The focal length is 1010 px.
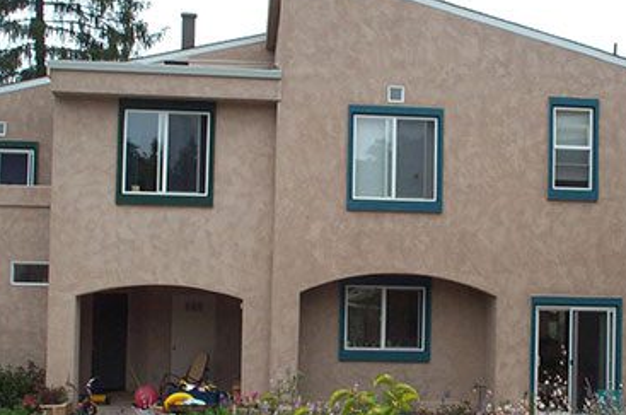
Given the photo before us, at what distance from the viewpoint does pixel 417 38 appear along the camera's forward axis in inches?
711

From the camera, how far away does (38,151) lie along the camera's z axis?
2128 centimetres

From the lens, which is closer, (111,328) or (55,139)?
(55,139)

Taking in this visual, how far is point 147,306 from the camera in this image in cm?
2119

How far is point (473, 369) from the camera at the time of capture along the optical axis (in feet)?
61.6

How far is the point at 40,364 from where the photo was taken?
18277 mm

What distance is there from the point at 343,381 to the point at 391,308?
1659 mm

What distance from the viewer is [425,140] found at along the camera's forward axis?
18.1 m

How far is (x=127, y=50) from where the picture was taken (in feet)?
114

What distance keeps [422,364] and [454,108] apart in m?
4.71

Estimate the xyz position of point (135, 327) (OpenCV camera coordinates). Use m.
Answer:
(-3.73, 2.51, 21.27)

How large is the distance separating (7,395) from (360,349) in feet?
20.6

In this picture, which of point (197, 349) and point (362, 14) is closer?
point (362, 14)

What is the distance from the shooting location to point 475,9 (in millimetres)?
18268

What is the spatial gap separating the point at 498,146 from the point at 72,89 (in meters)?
7.54

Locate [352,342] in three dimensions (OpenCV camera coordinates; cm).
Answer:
(73, 250, 1873)

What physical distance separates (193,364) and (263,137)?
506 cm

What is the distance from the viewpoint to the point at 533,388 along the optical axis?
18.1m

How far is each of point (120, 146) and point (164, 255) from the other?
6.81ft

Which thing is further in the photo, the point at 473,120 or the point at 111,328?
the point at 111,328

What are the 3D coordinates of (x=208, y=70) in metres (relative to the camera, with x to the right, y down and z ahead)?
(-1.80, -2.36, 17.65)
